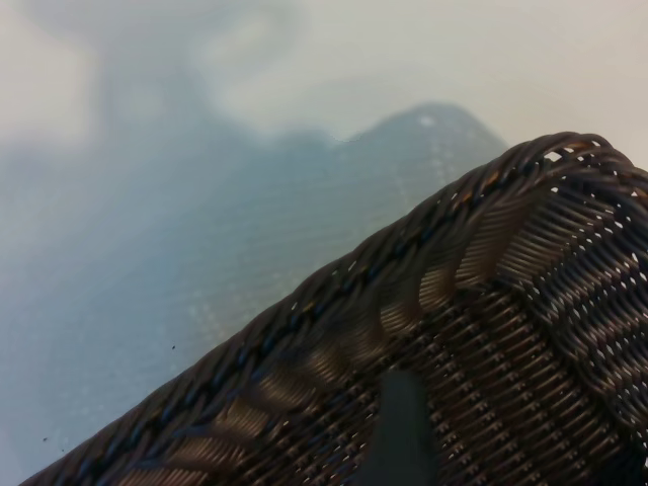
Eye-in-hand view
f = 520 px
**What distance is the spot at pixel (256, 136) from the camera at? A rough figure will do.**
279 millimeters

**What distance is the spot at pixel (117, 366) from the camera at? A rough figure will do.**
265 millimeters

**What distance is the spot at pixel (33, 165) from the camera at? A rough figure will do.**
276 millimeters

**What distance is the spot at pixel (150, 95) from the camera at? A rough figure will do.**
281 millimeters

**What distance is the spot at pixel (285, 64) from the camera at? A rough figure will do.**
285 millimeters

**What distance is the spot at pixel (615, 50) from the camera at? A rough figure will do.**
291 millimeters

**Could you estimate how far the spot at pixel (23, 346) is from the camera? A rough figure will do.**
265 millimeters

